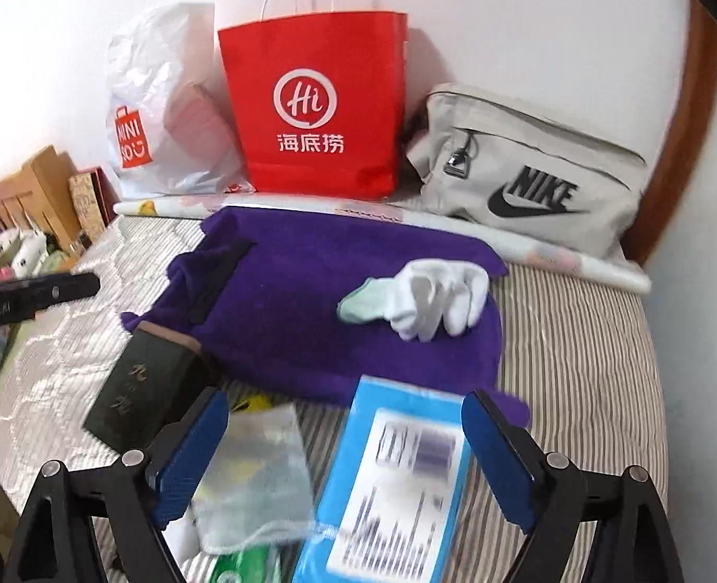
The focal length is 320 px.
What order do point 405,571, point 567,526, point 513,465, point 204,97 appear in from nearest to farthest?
1. point 567,526
2. point 513,465
3. point 405,571
4. point 204,97

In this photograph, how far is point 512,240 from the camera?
36.3 centimetres

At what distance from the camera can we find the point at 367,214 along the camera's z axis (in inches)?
15.14

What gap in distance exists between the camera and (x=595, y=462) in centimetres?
21.8

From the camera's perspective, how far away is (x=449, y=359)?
0.941 ft

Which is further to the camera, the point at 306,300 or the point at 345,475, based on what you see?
the point at 306,300

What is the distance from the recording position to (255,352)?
0.970 ft

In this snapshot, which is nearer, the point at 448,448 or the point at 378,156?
the point at 448,448

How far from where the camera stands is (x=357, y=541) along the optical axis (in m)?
0.149

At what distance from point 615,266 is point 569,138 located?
7.27 inches

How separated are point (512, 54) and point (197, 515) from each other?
0.623m

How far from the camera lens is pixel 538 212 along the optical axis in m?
0.350

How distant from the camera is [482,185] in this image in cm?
36.3

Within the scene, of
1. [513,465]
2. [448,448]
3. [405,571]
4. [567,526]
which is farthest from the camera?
[448,448]

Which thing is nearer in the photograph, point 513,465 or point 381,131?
point 513,465

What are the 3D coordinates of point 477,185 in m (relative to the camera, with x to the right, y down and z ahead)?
(0.148, -0.131, 0.365)

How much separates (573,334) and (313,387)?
295 millimetres

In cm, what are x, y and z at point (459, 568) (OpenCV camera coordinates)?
(8.3, 21.4, 17.3)

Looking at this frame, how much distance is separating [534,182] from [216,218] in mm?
404

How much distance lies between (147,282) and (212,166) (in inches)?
7.87

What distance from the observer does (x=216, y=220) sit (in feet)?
1.255

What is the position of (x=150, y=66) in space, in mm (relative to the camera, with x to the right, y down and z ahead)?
(-282, -318, 294)

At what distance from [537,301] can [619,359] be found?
0.444ft
